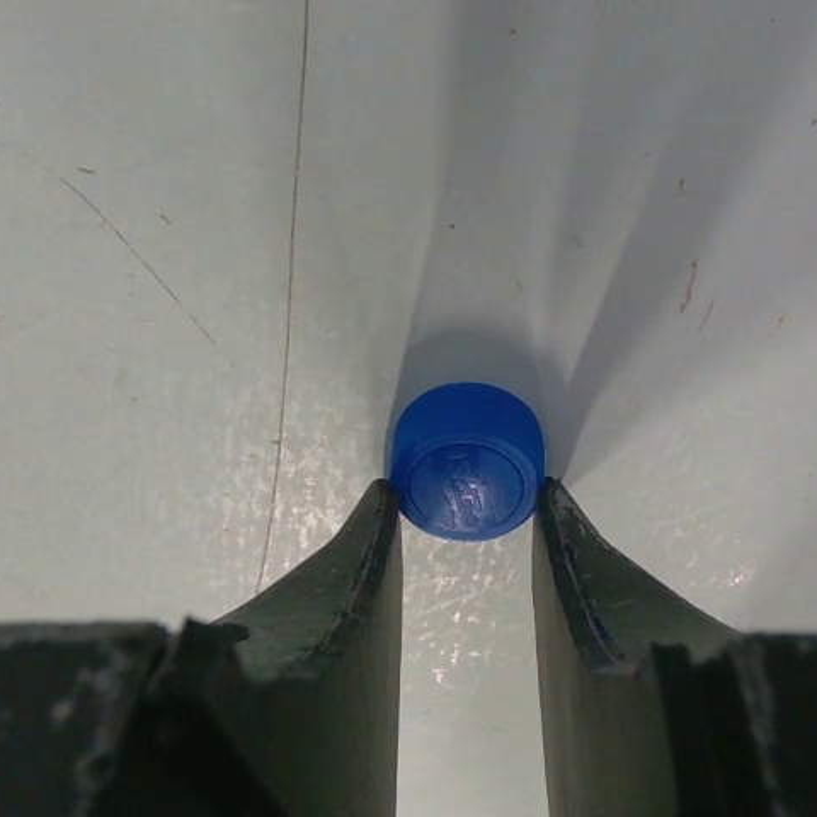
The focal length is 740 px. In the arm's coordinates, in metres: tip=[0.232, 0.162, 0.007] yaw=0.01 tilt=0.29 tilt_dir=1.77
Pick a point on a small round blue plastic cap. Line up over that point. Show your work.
Small round blue plastic cap: pixel (470, 458)
Going straight down, the gripper lands at: (470, 497)
Offset right in the image ≈ 0.001 m
Offset up in the image ≈ 0.017 m
Image right, in the arm's axes = (cos(yaw), sin(yaw)) = (cos(0.01), sin(0.01)) = (1.000, 0.010)
Image up, in the arm's axes = (-sin(yaw), cos(yaw)) = (-0.010, 1.000)
Move = offset right * image right + offset up * image up = 0.001 * (1.000, 0.010) + 0.017 * (-0.010, 1.000) = (0.001, 0.017) m
Goal = tip + move = (0.232, 0.162) + (0.001, 0.017) = (0.233, 0.179) m
Distance to move = sqrt(0.001^2 + 0.017^2) = 0.017 m
Lined up before moving (within 0.02 m)? 0.017 < 0.02, so yes
